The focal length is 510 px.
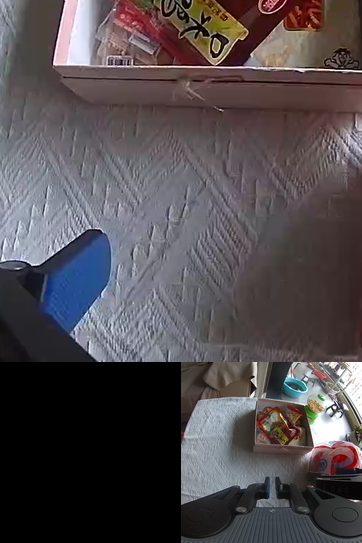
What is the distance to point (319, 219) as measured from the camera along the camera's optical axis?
1.038 ft

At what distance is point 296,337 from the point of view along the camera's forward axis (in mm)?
308

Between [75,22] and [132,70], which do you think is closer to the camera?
[132,70]

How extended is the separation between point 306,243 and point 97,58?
7.31 inches

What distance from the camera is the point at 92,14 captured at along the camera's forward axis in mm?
340

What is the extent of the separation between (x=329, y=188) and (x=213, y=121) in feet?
0.29

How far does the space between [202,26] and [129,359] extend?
0.22 m

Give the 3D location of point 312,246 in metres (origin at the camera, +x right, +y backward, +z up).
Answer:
(0.082, -0.315, -0.042)

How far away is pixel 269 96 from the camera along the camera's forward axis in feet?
1.00

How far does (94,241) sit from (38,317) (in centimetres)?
4.7

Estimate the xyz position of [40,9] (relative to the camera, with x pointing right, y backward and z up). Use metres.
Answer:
(-0.117, -0.392, 0.135)

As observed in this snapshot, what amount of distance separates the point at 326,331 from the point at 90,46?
0.24 m

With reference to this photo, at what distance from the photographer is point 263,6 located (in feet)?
0.98

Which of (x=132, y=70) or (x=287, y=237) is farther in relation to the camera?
(x=287, y=237)

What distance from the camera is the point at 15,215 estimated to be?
1.206 ft

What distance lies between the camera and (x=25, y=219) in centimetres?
36.5

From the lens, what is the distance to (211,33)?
30.9 centimetres

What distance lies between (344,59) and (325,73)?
4.3 centimetres

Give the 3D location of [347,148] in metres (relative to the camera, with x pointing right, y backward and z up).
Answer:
(0.106, -0.318, 0.020)

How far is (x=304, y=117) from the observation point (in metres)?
0.33
